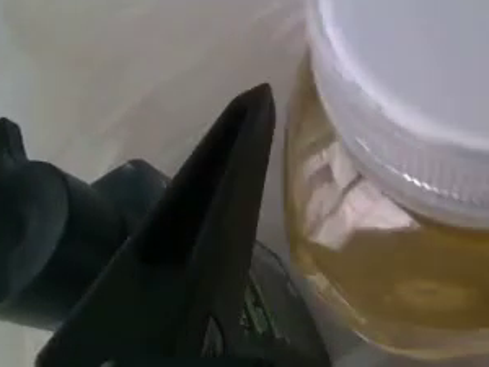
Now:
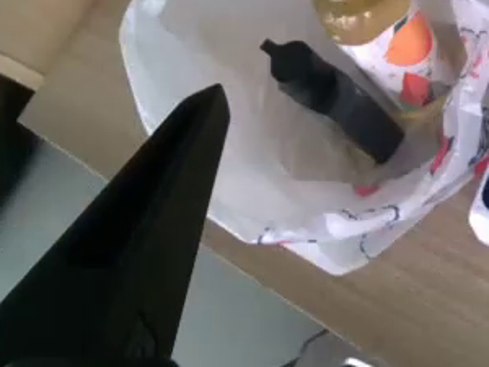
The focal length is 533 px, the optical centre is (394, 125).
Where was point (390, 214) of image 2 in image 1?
out of view
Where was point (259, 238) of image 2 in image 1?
out of view
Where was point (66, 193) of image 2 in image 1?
hidden
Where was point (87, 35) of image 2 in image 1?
out of view
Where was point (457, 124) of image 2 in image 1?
out of view
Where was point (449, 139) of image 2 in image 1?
out of view
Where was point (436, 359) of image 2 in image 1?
out of view
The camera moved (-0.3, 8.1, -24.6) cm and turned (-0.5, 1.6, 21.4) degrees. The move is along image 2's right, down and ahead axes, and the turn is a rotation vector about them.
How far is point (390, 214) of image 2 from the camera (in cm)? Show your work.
In image 1: out of view, so can't triangulate
Estimated depth ≈ 32.8 cm
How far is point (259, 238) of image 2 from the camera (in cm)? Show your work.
In image 1: out of view, so can't triangulate
Estimated depth ≈ 32.9 cm
